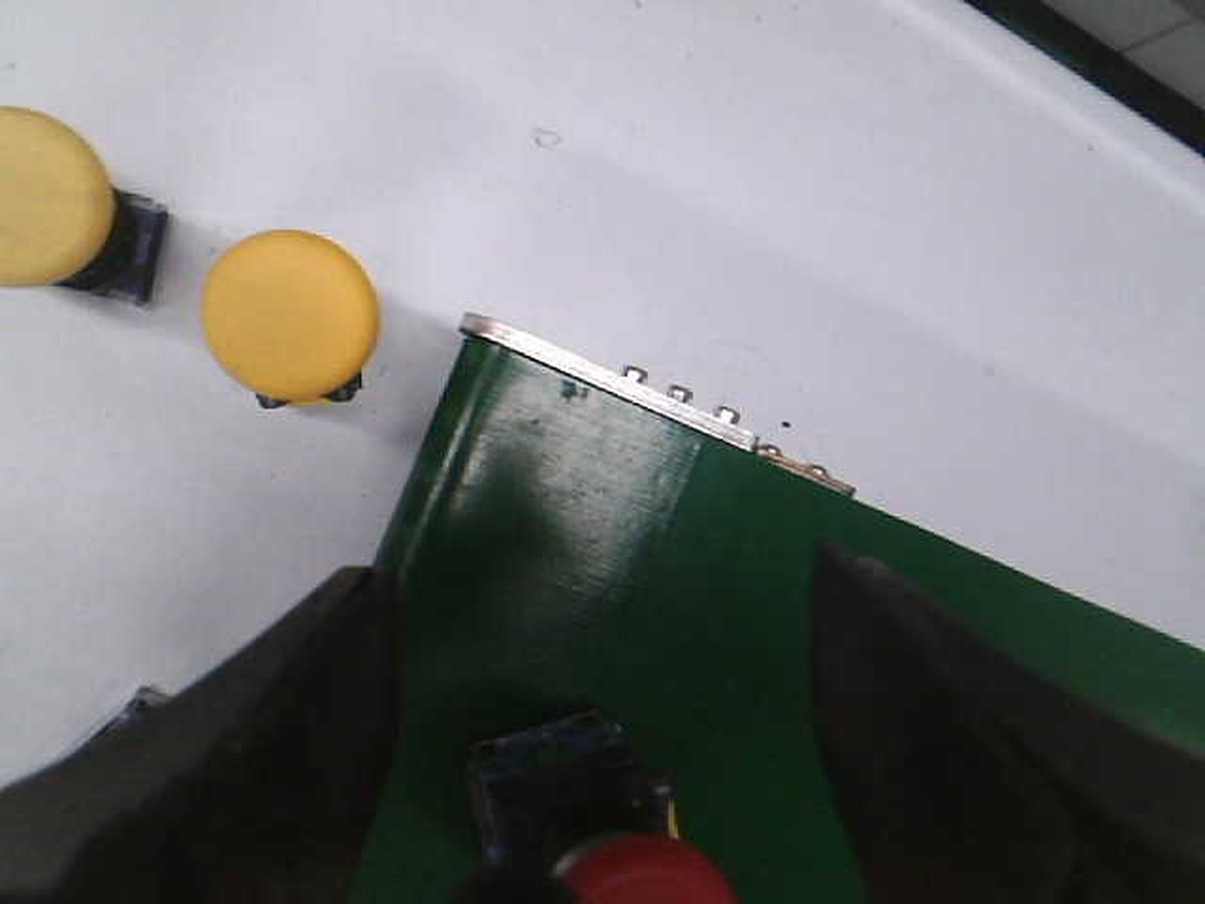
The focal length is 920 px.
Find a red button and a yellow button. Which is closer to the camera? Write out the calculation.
Red button: pixel (633, 867), depth ~ 16.9 cm
Yellow button: pixel (57, 193), depth ~ 19.5 cm
Comparison: 16.9 < 19.5
Closer to the camera: red button
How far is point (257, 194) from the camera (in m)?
0.27
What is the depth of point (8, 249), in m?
0.19
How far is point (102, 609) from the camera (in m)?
0.27
